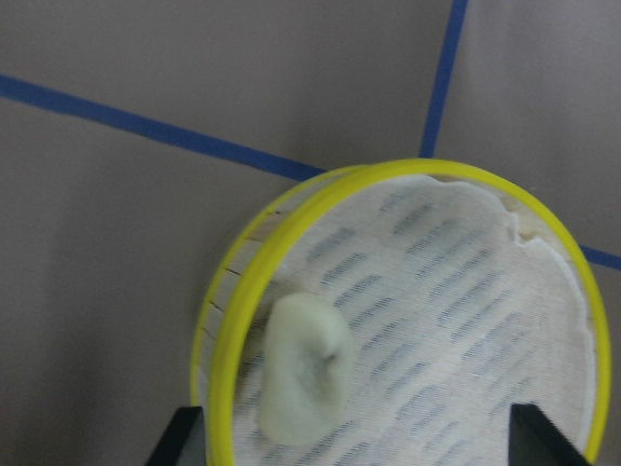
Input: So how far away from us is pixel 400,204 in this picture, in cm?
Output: 26.0 centimetres.
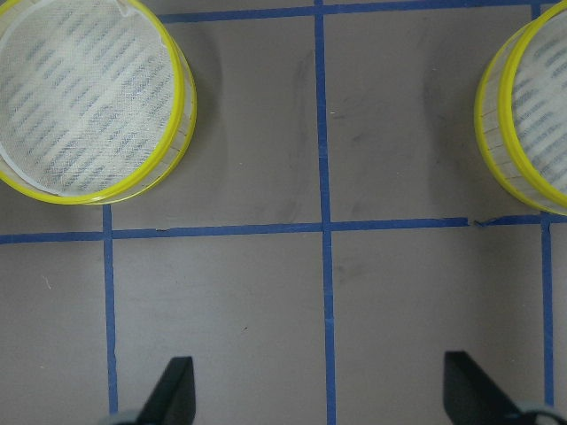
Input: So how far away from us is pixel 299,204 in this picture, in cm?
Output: 45.1 centimetres.
